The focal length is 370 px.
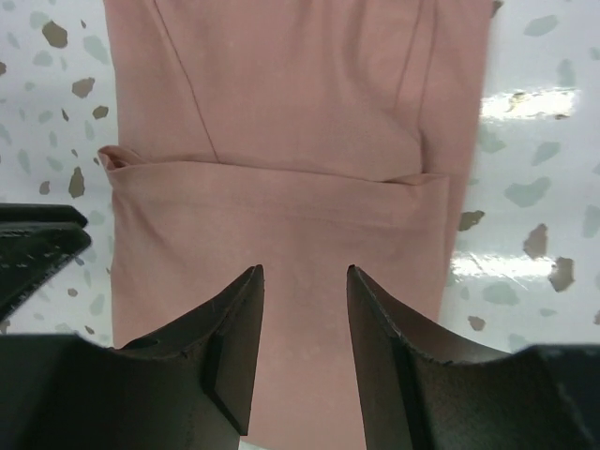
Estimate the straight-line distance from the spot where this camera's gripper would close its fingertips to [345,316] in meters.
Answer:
0.094

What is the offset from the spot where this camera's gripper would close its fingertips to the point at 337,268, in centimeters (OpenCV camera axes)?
(2.0, 0.5, 7.7)

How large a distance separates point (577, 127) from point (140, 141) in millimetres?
254

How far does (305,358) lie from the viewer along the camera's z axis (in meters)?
0.249

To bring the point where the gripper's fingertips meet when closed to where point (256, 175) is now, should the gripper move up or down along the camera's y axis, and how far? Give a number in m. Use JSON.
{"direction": "up", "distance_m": 0.051}

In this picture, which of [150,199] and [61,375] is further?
[150,199]

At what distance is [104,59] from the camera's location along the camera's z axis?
0.800 feet

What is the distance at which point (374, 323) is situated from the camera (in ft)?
0.294

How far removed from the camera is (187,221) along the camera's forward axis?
0.245 metres

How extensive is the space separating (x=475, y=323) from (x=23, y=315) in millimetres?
374

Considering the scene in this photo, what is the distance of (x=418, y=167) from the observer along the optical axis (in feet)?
0.643

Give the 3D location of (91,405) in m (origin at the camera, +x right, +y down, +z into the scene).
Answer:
(-0.023, 0.018, 0.038)

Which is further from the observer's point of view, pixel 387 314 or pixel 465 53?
pixel 465 53

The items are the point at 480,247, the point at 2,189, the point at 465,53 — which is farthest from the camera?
the point at 2,189

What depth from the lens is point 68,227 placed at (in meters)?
0.159

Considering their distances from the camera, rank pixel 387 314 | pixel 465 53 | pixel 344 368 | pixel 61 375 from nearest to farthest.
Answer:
pixel 61 375 < pixel 387 314 < pixel 465 53 < pixel 344 368

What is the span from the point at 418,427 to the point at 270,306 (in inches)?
7.19

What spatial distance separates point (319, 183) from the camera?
21.7cm

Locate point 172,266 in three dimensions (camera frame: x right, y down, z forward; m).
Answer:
(-0.094, 0.025, 0.258)

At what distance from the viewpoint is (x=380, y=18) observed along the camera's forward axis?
0.637 ft

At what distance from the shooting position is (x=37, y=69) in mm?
259

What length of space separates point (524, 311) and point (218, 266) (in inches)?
7.45

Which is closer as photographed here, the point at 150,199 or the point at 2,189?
the point at 150,199

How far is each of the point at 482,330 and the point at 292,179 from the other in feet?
0.488

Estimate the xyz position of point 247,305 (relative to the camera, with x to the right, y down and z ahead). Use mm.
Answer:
(-18, 22, 107)

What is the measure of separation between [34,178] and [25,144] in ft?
0.085

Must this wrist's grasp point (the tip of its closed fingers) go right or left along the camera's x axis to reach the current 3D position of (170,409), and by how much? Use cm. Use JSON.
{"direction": "left", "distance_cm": 2.0}
